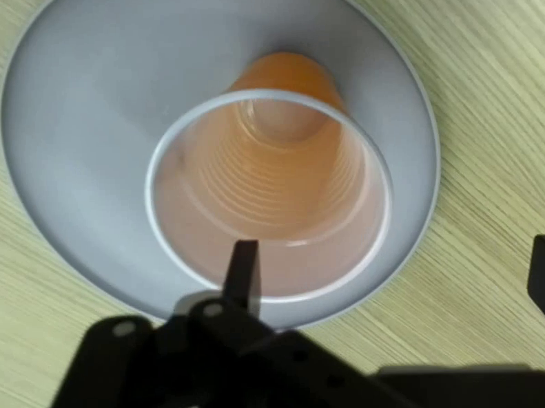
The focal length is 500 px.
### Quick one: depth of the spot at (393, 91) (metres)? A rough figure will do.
About 0.27 m.

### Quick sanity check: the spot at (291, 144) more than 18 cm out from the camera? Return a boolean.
True

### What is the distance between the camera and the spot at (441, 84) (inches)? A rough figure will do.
About 11 in.

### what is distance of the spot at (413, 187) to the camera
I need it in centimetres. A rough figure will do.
About 31 cm.

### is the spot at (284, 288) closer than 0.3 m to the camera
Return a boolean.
True

